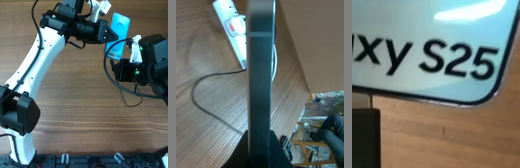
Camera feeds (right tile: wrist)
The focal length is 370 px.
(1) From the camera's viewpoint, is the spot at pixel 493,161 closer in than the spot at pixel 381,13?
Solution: No.
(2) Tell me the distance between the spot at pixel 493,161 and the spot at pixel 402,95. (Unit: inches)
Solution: 9.4 in.
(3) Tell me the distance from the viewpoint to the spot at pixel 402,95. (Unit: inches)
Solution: 3.9 in.
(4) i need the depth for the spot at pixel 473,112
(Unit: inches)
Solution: 13.1 in.
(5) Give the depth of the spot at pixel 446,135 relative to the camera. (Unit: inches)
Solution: 13.4 in.
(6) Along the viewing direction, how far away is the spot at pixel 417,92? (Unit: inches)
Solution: 3.9 in.
